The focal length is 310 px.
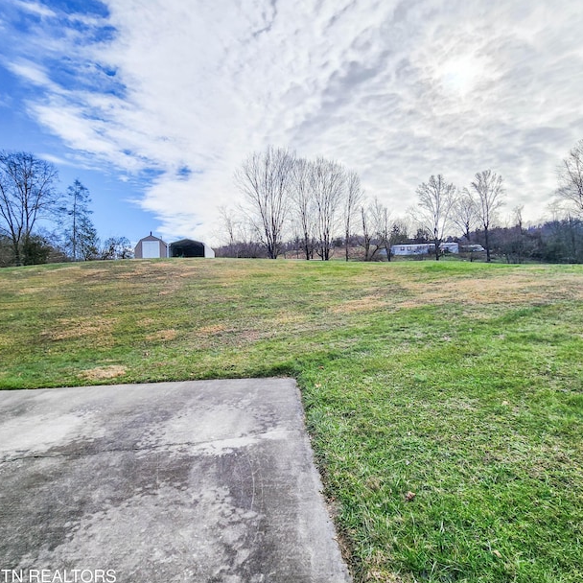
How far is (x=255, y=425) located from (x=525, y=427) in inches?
76.4

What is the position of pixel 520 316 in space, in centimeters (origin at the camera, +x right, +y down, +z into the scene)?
(361, 40, 486)

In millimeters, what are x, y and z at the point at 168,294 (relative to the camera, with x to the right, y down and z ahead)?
(-3937, 105, 9988)

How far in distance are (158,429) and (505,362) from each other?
3387mm

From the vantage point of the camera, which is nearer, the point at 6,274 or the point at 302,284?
the point at 302,284

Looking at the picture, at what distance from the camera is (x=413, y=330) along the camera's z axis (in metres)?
4.86

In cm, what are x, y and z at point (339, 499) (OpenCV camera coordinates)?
(26, 110, 163)

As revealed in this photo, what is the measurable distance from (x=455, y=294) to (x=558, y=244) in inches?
1500

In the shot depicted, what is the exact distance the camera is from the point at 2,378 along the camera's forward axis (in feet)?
13.9

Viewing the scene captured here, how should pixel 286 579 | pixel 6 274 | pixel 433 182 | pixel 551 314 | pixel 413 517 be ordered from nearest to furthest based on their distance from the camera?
1. pixel 286 579
2. pixel 413 517
3. pixel 551 314
4. pixel 6 274
5. pixel 433 182

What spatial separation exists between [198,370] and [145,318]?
3.94 meters

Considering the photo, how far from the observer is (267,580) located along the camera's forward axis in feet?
3.94

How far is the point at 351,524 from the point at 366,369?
2150 millimetres

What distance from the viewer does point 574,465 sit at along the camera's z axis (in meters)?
1.71

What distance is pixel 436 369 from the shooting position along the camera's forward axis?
326 cm

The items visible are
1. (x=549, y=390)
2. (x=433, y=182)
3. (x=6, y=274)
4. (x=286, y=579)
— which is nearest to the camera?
(x=286, y=579)

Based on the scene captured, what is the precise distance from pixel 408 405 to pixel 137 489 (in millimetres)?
2040

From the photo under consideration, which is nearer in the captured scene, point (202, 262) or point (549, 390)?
point (549, 390)

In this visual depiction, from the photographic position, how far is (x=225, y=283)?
11696 millimetres

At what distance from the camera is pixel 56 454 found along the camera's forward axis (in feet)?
7.05

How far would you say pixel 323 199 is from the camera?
3537 centimetres

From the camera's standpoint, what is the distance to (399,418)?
93.8 inches

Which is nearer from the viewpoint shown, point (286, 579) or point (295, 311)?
point (286, 579)
